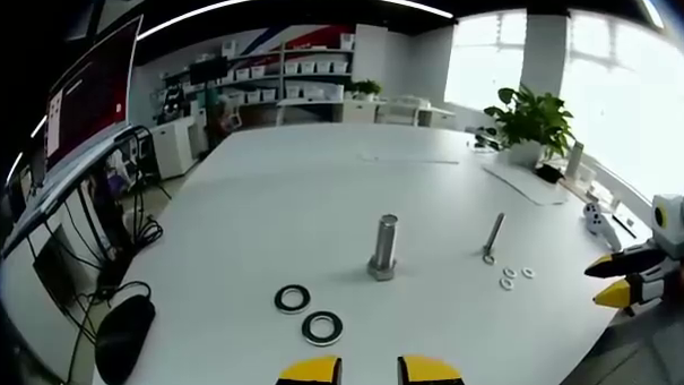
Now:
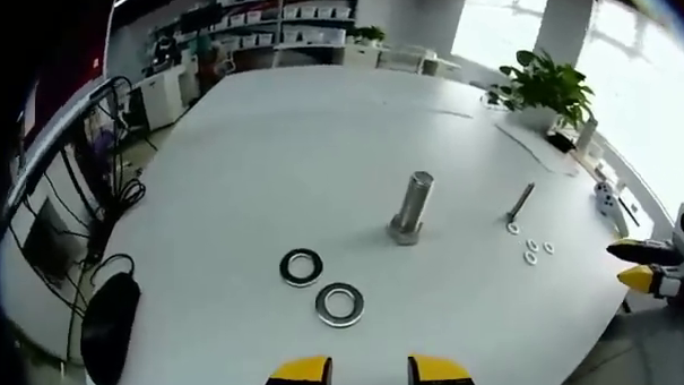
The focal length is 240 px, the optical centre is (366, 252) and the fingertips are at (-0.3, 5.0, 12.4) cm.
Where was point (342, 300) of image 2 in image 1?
[324, 325]
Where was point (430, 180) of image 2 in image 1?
[395, 221]
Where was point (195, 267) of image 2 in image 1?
[202, 298]
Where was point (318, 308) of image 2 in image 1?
[304, 331]
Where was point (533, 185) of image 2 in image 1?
[504, 214]
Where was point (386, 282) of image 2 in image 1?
[365, 312]
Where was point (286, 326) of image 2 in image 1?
[276, 345]
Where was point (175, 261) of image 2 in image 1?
[186, 291]
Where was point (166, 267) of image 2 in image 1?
[177, 297]
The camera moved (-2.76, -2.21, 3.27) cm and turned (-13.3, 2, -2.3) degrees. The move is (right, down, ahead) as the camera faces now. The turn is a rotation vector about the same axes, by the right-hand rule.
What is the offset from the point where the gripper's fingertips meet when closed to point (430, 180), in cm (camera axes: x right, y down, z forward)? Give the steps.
Match in image 1: (395, 221)
Lens distortion: small
With the camera's turn undone = (395, 221) rotated by (13.3, -2, 2.3) degrees = (390, 163)
Disparity in x = 390 − 430 = -40 px
Pixels from centre = 390 − 366 = 24 px
Depth = (focal length × move right − pixels from centre × move ahead) ÷ disparity = (240 × (-2.76) − 24 × 3.27) ÷ (-40) = (-662.4 − 78.48) ÷ (-40) = -740.88 ÷ (-40) = 18.5 cm
Right of the camera ≈ 5.2 cm
Down from the camera ≈ -5.8 cm
Offset = (right, down, depth) − fingertips = (5.2, -5.8, 18.5) − (-0.3, 5.0, 12.4) = (5.5, -10.8, 6.1) cm
Between the fingers? no
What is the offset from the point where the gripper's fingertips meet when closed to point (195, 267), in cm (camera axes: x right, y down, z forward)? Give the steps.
Match in image 1: (202, 298)
Lens distortion: too large to triangulate
Depth ≈ 17.5 cm
Right of the camera ≈ -15.4 cm
Down from the camera ≈ 1.4 cm
Offset = (right, down, depth) − fingertips = (-15.4, 1.4, 17.5) − (-0.3, 5.0, 12.4) = (-15.1, -3.6, 5.1) cm
Between the fingers? no
